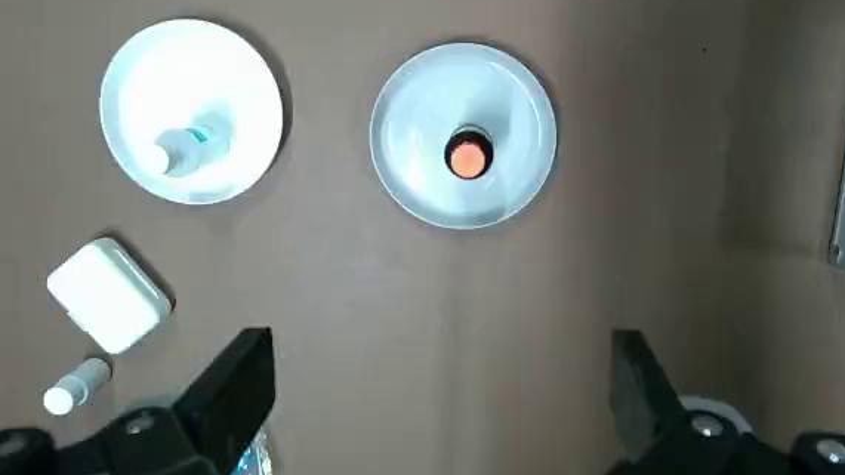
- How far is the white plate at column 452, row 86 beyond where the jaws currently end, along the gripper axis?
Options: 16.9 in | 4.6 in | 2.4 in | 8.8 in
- 16.9 in
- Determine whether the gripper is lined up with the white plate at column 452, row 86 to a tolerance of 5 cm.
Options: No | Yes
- No
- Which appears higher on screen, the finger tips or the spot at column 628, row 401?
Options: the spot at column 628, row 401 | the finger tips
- the finger tips
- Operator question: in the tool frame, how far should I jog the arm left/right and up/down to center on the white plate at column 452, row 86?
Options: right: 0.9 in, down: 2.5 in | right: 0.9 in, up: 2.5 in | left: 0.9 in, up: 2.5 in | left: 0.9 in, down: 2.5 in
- left: 0.9 in, up: 2.5 in
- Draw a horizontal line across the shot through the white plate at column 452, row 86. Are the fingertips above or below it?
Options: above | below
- below
